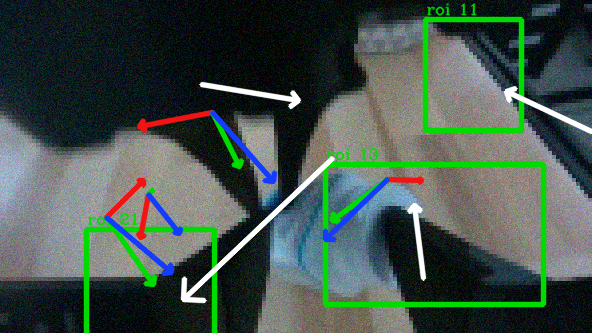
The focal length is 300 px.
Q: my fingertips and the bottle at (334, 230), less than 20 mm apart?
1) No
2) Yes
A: 2
